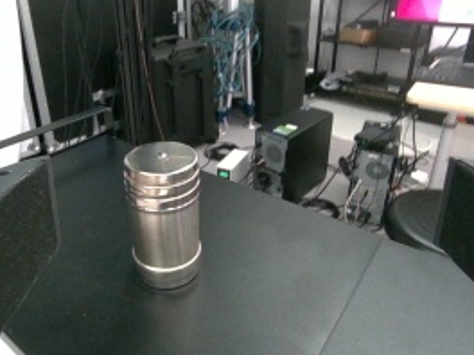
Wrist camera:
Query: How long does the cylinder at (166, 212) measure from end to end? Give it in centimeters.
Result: 8.6 centimeters
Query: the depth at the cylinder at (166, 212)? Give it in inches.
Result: 8.2 inches
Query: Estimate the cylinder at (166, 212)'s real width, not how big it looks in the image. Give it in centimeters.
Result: 3.7 centimeters
